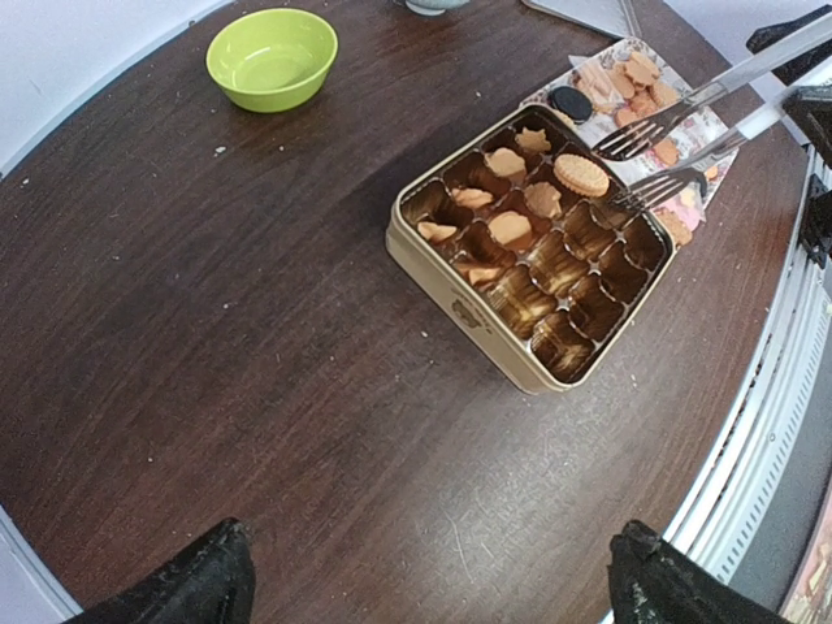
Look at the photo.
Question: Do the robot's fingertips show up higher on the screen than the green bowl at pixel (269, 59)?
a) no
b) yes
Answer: a

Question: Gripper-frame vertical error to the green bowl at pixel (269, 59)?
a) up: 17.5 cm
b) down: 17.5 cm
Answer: a

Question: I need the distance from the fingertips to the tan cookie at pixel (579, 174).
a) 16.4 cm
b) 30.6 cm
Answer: b

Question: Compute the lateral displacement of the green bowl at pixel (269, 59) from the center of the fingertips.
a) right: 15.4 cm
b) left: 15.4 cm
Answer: b

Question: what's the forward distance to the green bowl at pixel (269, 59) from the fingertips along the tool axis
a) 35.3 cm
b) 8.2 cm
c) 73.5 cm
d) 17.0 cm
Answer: a

